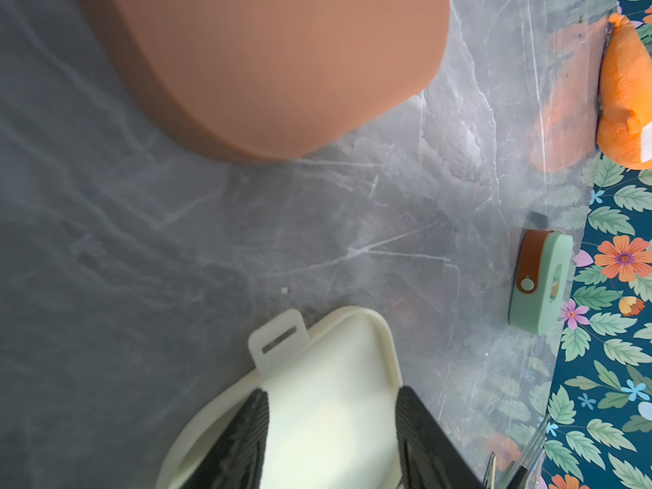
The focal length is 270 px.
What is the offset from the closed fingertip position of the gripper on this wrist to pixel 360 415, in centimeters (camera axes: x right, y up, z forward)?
(1.5, -3.8, 5.6)

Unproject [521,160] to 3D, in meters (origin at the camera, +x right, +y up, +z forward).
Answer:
(0.183, 0.073, 0.247)

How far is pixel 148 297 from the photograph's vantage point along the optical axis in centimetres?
7.7

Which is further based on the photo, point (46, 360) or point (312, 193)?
point (312, 193)

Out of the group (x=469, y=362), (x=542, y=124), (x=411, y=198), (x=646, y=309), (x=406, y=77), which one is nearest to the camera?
(x=406, y=77)

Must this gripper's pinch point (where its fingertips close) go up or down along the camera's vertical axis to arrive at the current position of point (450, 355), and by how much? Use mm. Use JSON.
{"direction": "down", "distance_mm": 31}

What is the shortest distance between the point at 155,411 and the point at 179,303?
3.1 cm

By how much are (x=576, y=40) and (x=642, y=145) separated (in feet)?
0.788

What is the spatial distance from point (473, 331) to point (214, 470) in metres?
0.233

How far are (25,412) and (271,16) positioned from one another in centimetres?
10.0

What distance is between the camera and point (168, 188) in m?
0.076

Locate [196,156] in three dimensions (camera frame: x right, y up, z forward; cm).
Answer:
(-3.7, 2.3, 7.9)

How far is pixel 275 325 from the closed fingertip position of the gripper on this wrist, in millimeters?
33

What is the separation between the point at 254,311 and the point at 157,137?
57 mm

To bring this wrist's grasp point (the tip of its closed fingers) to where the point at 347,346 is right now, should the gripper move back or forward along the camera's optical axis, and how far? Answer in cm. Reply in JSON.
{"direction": "forward", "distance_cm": 4.1}

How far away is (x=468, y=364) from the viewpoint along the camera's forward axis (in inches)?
9.39

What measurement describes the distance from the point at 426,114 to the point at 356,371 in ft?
0.435

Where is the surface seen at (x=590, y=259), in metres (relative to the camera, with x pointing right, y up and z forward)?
(0.585, -0.032, 0.574)

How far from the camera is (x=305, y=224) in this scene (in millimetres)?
105

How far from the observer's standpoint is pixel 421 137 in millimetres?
144

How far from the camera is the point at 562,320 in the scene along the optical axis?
1.818 ft

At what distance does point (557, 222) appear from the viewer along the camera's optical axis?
1.253ft

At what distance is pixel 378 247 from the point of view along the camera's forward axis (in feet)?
0.441

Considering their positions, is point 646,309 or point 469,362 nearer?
point 469,362

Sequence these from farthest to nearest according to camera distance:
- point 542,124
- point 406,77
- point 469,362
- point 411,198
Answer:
1. point 542,124
2. point 469,362
3. point 411,198
4. point 406,77

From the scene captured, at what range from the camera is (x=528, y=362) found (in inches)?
15.50

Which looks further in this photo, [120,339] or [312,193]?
[312,193]
